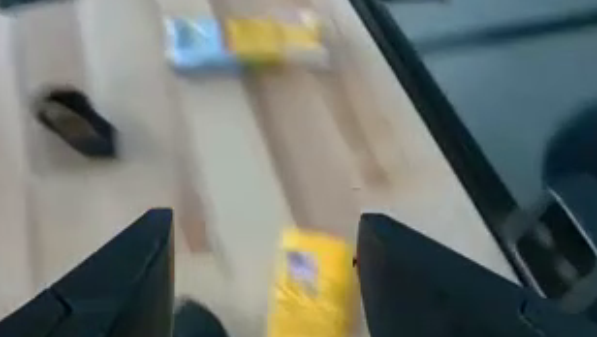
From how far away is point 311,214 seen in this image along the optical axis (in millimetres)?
327

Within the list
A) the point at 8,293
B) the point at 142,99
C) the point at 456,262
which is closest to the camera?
the point at 456,262

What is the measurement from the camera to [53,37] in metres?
0.385

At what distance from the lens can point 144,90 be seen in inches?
14.44

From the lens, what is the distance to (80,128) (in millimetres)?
328

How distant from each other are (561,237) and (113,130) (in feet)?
0.713

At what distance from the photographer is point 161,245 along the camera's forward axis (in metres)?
0.089

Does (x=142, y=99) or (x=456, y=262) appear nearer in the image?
(x=456, y=262)

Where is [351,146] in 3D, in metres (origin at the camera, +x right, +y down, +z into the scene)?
(0.028, -0.013, 0.358)

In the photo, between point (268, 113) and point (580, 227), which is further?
point (268, 113)

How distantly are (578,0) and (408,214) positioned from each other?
179.2 centimetres

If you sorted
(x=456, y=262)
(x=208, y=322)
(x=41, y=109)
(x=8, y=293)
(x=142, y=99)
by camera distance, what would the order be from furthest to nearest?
(x=142, y=99)
(x=41, y=109)
(x=8, y=293)
(x=208, y=322)
(x=456, y=262)

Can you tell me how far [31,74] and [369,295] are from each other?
1.054 feet

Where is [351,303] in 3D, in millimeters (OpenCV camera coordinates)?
(22, 59, 287)

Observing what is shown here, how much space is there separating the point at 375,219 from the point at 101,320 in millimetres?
53

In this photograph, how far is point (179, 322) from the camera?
0.260 meters

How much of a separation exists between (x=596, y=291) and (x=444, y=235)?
0.242 feet

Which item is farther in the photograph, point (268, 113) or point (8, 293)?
point (268, 113)

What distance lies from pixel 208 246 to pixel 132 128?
88mm

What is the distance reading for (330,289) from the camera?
0.282m

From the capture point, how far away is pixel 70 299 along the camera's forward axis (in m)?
0.071

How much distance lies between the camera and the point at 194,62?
367mm

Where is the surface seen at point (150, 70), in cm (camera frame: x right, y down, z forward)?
(-9.2, -6.0, 37.7)
